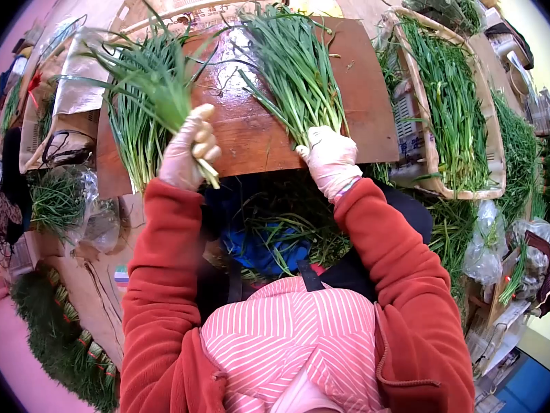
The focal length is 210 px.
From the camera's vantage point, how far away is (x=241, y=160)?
41.3cm

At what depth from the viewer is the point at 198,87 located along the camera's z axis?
0.399 meters

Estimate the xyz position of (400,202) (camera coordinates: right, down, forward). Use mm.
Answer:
(248, -8, 364)

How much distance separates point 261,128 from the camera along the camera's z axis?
0.407m

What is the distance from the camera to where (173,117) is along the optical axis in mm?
255

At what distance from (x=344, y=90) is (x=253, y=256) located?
549 mm

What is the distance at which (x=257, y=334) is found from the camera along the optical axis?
0.647ft

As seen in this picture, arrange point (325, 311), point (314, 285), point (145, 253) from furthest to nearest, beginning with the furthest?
point (314, 285), point (145, 253), point (325, 311)

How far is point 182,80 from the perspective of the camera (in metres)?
0.394

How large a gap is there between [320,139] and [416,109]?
1.233 ft

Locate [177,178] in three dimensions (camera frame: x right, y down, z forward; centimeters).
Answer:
(-12.9, -3.7, 25.6)

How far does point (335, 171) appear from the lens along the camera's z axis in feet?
0.960

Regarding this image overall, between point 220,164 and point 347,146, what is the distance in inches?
9.94

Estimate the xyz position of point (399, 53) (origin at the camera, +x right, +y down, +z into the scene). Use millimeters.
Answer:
(371, -468, 426)

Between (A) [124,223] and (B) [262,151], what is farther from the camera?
(A) [124,223]

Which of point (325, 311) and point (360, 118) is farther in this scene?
point (360, 118)

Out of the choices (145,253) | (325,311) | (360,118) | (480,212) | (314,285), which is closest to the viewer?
(325,311)

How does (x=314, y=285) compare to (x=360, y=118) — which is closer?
(x=314, y=285)

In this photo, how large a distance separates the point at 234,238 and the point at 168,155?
436 mm

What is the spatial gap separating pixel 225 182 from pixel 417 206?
22.90 inches

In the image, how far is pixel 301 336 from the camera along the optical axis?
0.191 meters

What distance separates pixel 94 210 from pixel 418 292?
39.64 inches

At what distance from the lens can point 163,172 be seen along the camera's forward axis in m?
0.254
